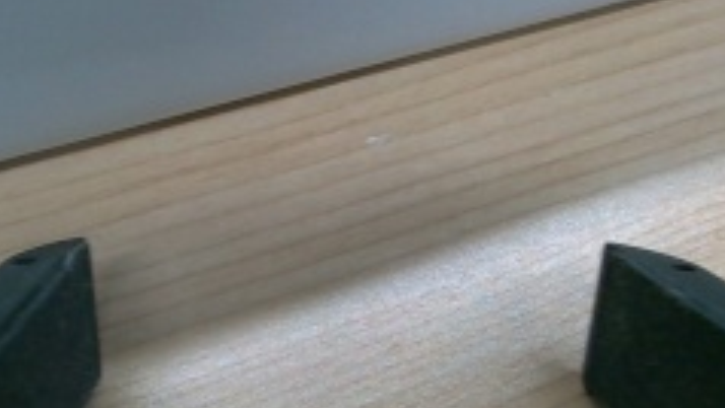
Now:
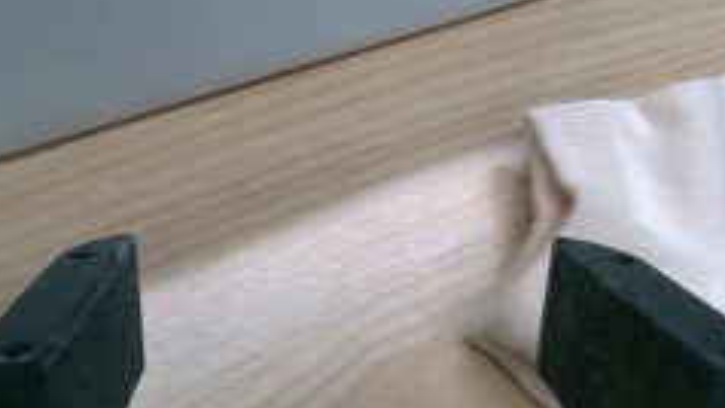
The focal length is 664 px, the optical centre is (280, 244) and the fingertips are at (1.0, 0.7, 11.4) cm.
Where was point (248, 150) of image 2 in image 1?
[545, 107]
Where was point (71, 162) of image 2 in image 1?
[329, 110]
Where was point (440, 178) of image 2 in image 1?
out of view
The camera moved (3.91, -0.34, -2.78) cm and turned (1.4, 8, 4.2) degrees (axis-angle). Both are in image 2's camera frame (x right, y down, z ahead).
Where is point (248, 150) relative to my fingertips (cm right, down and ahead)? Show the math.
Same point in image 1: (545, 107)
Lens distortion: small
Without the rotation = (545, 107) rotated by (-1.4, -8, -4.2) degrees = (432, 115)
Parallax in x = 432 - 248 = 184 px
Pixels from centre = 432 - 280 = 152 px
Depth = (focal length * move right - pixels from centre * move ahead) / parallax = (664 * 3.91 - 152 * (-2.78)) / 184 = (2596.24 - (-422.56)) / 184 = 3018.8 / 184 = 16.4 cm
Right of the camera = (x - centre x) * depth / focal length = (248 - 280) * 16.4 / 664 = -0.8 cm
Down from the camera = (y - centre y) * depth / focal length = (150 - 244) * 16.4 / 664 = -2.3 cm
From the fingertips = (right, down, depth) - fingertips = (-0.8, -2.3, 16.4) - (1.0, 0.7, 11.4) = (-1.8, -3.0, 5.0) cm
Between the fingers? no
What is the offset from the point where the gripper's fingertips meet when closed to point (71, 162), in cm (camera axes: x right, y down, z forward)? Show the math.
Same point in image 1: (329, 110)
Lens distortion: small
Without the rotation = (329, 110) rotated by (-1.4, -8, -4.2) degrees = (227, 127)
Parallax in x = 227 - 71 = 156 px
Pixels from centre = 227 - 280 = -53 px
Depth = (focal length * move right - pixels from centre * move ahead) / parallax = (664 * 3.91 - (-53) * (-2.78)) / 156 = (2596.24 - 147.34) / 156 = 2448.9 / 156 = 15.7 cm
Right of the camera = (x - centre x) * depth / focal length = (71 - 280) * 15.7 / 664 = -4.9 cm
Down from the camera = (y - centre y) * depth / focal length = (162 - 244) * 15.7 / 664 = -1.9 cm
From the fingertips = (right, down, depth) - fingertips = (-4.9, -1.9, 15.7) - (1.0, 0.7, 11.4) = (-5.9, -2.6, 4.3) cm
Between the fingers? no
